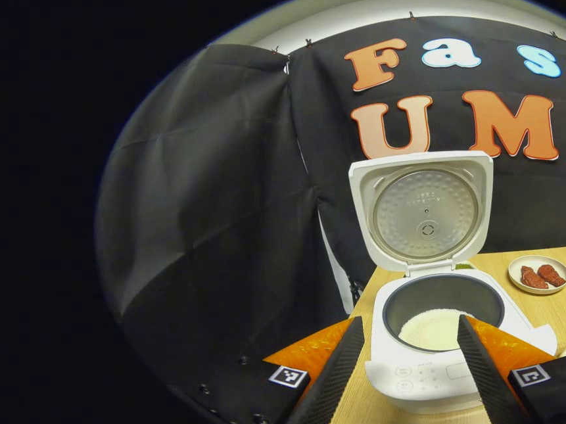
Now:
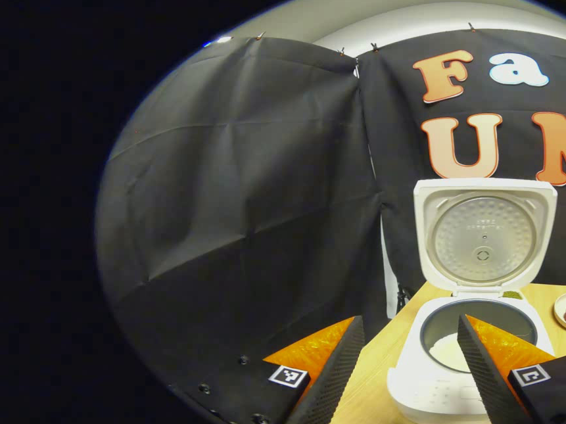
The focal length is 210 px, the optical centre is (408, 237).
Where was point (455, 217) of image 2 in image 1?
[394, 194]
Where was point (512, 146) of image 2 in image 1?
[443, 125]
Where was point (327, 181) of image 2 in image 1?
[260, 181]
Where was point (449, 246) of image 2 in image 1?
[392, 225]
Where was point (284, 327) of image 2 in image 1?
[249, 341]
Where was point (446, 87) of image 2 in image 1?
[376, 74]
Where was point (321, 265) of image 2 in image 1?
[268, 269]
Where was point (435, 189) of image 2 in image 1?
[370, 169]
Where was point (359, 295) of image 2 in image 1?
[312, 295]
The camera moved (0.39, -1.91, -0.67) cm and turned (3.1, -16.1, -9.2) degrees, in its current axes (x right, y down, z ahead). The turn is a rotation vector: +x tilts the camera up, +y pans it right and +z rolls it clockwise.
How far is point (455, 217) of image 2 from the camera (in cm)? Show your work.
In image 1: (394, 194)
Lens distortion: too large to triangulate
Estimated depth ≈ 35.5 cm
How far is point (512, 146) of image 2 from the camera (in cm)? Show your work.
In image 1: (443, 125)
Lens distortion: too large to triangulate
Estimated depth ≈ 62.5 cm
